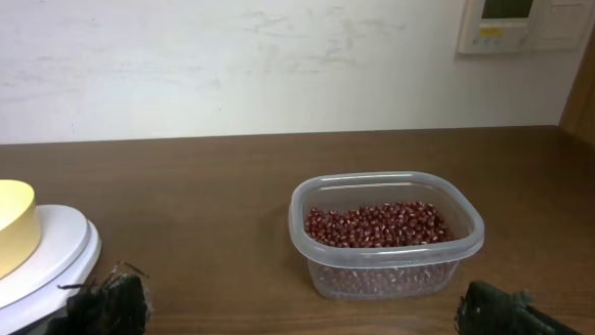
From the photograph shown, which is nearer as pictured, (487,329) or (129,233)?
(487,329)

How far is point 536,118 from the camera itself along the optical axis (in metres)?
0.640

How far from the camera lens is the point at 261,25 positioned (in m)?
0.537

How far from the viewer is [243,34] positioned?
542mm

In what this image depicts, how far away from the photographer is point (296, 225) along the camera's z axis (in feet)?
0.899

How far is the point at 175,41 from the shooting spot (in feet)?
1.780

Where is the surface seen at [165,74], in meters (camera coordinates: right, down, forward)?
(-0.221, -0.156, 0.565)

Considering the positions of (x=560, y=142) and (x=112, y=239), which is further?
(x=560, y=142)

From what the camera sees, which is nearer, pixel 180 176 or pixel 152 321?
pixel 152 321

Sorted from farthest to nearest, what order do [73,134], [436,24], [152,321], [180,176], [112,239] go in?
[73,134], [436,24], [180,176], [112,239], [152,321]

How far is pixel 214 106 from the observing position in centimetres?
59.6

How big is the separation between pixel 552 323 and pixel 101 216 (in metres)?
0.456

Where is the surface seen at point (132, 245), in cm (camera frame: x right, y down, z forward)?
(-18.1, 8.5, 36.6)

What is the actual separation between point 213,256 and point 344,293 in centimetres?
14.4

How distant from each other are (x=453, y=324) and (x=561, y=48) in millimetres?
569

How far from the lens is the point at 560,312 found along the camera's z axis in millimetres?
276

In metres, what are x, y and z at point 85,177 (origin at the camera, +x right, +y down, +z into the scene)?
(-0.315, 0.015, 0.499)

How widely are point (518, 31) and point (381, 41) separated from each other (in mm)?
236

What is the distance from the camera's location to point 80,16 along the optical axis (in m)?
0.518

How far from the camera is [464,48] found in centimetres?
56.5

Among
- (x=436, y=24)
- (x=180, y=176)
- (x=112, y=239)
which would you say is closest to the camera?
(x=112, y=239)

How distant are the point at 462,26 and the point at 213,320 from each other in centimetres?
57.3

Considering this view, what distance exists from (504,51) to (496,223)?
1.153ft
